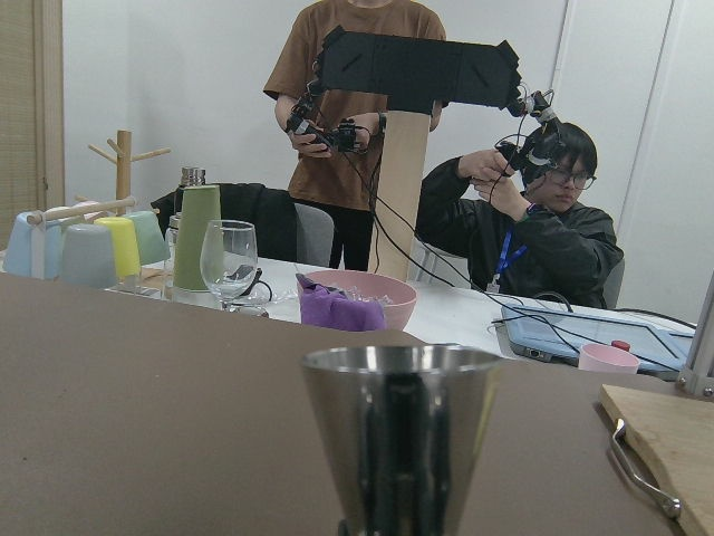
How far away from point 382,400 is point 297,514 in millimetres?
240

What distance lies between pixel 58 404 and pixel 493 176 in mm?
1058

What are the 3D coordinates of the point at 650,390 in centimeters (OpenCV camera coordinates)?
(30.9, 12.6, 54.6)

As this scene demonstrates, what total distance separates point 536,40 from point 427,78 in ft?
4.844

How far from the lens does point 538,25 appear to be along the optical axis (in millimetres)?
2276

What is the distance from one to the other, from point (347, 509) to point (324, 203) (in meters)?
1.531

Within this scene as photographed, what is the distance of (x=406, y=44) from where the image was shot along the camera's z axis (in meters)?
1.095

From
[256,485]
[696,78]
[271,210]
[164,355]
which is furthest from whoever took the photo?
[696,78]

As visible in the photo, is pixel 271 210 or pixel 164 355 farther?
pixel 271 210

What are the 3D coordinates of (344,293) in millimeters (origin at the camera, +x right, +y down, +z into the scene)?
(-21, 35, 815)

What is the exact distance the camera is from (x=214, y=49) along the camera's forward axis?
243.9 centimetres

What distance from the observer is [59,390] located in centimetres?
41.6

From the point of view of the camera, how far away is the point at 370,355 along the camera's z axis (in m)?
0.173

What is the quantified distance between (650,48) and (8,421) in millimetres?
2626

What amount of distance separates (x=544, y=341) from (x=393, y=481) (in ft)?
2.790

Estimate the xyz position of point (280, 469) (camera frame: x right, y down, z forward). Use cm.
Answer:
(-5.2, 13.5, 35.3)

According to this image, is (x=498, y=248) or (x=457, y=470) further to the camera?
(x=498, y=248)

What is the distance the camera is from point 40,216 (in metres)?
0.712

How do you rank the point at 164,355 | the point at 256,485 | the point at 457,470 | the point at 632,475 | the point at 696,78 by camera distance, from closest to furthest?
1. the point at 457,470
2. the point at 256,485
3. the point at 632,475
4. the point at 164,355
5. the point at 696,78

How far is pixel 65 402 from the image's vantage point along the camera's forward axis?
15.70 inches

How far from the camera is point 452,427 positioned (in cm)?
11.1

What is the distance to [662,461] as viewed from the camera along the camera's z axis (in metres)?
0.388

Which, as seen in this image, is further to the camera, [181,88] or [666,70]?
[181,88]
